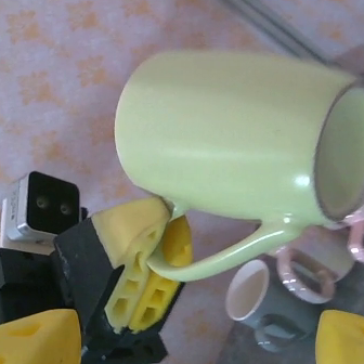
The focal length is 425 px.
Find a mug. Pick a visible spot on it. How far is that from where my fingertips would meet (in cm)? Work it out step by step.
Where the fingertips would meet: pixel (199, 330), depth ≈ 9.3 cm
Mug: pixel (226, 137), depth ≈ 16.9 cm
Forward = object depth − fingertip depth = 16.9 − 9.3 = 7.6 cm
Right of the fingertips ≈ 1.1 cm
Down from the fingertips ≈ -4.9 cm
Distance = √(forward² + right² + down²) = √(7.6² + 1.1² + (-4.9)²) = 9.1 cm
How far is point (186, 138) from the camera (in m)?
0.181
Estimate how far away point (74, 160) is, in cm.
67.5
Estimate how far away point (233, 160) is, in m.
0.169
